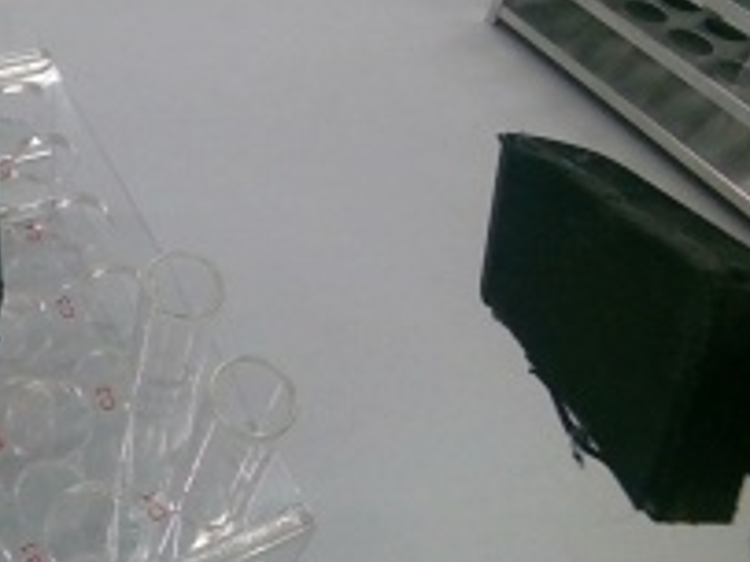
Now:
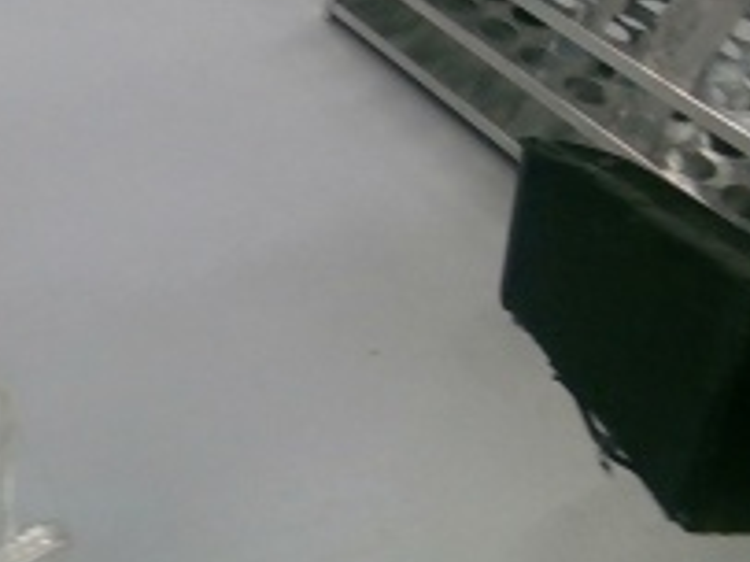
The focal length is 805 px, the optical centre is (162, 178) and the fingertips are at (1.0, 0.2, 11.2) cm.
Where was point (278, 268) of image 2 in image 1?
[450, 272]
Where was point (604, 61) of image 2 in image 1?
out of view
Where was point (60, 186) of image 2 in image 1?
[234, 176]
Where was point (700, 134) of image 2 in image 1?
out of view
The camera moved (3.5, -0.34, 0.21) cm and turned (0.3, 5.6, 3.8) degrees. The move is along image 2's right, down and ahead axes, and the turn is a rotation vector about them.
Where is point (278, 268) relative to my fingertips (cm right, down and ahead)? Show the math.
In image 1: (450, 272)
Lens distortion: small
With the camera's turn undone = (450, 272) rotated by (-0.3, -5.6, -3.8) degrees = (370, 257)
Shift in x = 370 - 278 = 92 px
Pixels from centre = 370 - 162 = 208 px
Depth = (focal length * move right - pixels from centre * move ahead) / shift = (805 * 3.5 - 208 * 0.21) / 92 = (2817.5 - 43.68) / 92 = 2773.82 / 92 = 30.2 cm
Right of the camera = (x - centre x) * depth / focal length = (278 - 162) * 30.2 / 805 = 4.4 cm
Down from the camera = (y - centre y) * depth / focal length = (268 - 178) * 30.2 / 805 = 3.4 cm
Offset = (right, down, depth) - fingertips = (4.4, 3.4, 30.2) - (1.0, 0.2, 11.2) = (3.4, 3.2, 19.0) cm
Between the fingers? no
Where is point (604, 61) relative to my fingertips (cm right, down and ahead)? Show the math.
In image 1: out of view, so can't triangulate
Depth by eye ~ 31.4 cm
Right of the camera ~ 17.4 cm
Down from the camera ~ -4.6 cm
Offset = (right, down, depth) - fingertips = (17.4, -4.6, 31.4) - (1.0, 0.2, 11.2) = (16.4, -4.8, 20.2) cm
Between the fingers? no
